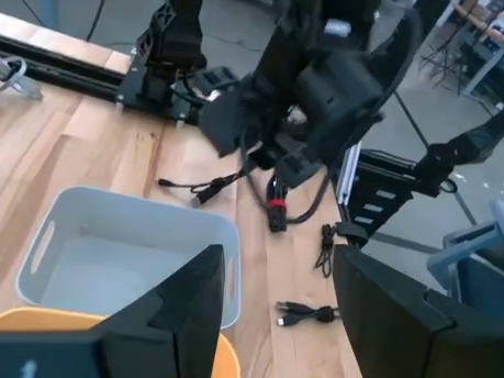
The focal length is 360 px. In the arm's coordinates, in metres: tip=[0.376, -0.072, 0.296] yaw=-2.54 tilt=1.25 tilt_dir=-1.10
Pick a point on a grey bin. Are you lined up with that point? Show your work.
Grey bin: at (115, 241)
Spot straight below the gripper: below the picture
Error right in the picture ≈ -0.081 m
Error up in the picture ≈ 0.228 m
Picture right, in the arm's axes = (cos(yaw), sin(yaw)) = (cos(-2.54), sin(-2.54)) = (-0.824, -0.566)
Picture up, in the arm's axes = (-sin(yaw), cos(yaw)) = (0.566, -0.824)
Move = error right × picture right + error up × picture up = -0.081 × (-0.824, -0.566) + 0.228 × (0.566, -0.824) = (0.196, -0.142) m
Target = tip + move = (0.376, -0.072) + (0.196, -0.142) = (0.572, -0.214) m
Distance to move = √(0.196² + (-0.142)²) = 0.242 m
Lined up (within 0.02 m)? 0.242 ≥ 0.02, so no
